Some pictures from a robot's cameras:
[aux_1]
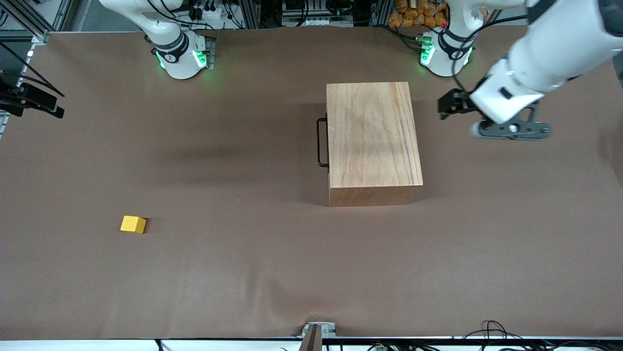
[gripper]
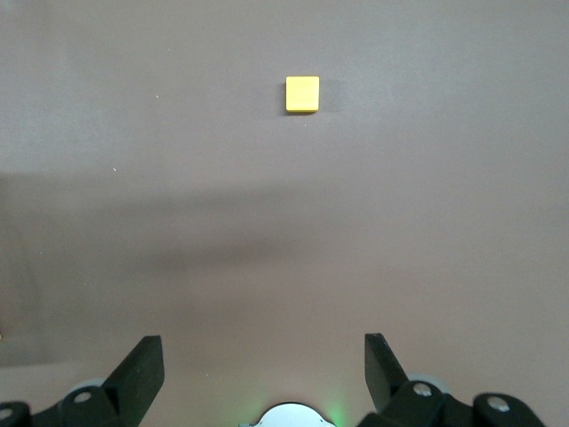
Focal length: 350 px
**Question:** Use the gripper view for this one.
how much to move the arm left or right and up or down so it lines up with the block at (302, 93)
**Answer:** 3.9 cm right, then 20.3 cm up

